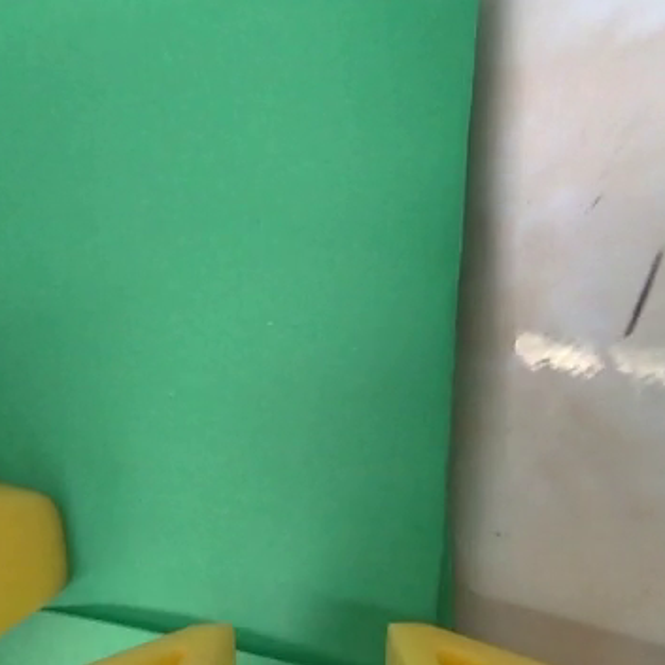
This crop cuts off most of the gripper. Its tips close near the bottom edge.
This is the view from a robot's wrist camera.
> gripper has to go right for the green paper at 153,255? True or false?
False
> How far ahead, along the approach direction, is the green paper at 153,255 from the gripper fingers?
1.8 inches
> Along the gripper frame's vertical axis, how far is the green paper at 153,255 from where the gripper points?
Up 1.5 inches
